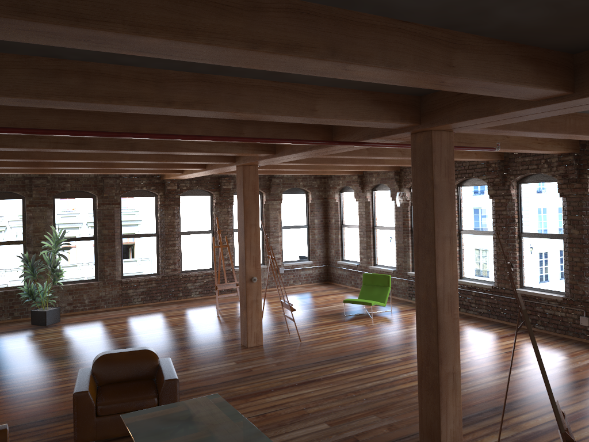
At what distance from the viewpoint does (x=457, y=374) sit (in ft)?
16.0

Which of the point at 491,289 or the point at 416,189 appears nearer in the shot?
the point at 416,189

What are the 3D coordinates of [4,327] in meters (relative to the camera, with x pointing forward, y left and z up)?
(10.55, 6.01, -2.70)

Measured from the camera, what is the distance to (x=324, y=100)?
165 inches

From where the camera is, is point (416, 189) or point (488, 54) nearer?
point (488, 54)

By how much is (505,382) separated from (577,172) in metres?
3.79

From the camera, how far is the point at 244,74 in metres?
3.75

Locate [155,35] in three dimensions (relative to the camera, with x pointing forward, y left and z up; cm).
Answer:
(205, 56, 65)

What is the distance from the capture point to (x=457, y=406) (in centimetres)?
487

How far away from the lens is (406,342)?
8.68 m

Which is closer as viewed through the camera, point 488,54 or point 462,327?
point 488,54

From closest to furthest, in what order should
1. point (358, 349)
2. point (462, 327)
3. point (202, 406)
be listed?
point (202, 406)
point (358, 349)
point (462, 327)

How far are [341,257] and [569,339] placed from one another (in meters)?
7.05

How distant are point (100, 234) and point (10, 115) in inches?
322

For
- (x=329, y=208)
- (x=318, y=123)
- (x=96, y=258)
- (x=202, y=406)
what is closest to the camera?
(x=318, y=123)

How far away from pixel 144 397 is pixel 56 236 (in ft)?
21.6

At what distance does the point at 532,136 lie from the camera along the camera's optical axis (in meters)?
5.86

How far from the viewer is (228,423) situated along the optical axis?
437cm

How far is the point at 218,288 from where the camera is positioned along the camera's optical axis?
37.1 ft

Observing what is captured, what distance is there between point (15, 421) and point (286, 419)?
313 cm

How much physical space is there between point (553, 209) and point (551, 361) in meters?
2.85

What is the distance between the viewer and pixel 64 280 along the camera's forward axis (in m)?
11.8

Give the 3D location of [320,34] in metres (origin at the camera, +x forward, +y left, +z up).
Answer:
(2.44, -0.12, 0.78)
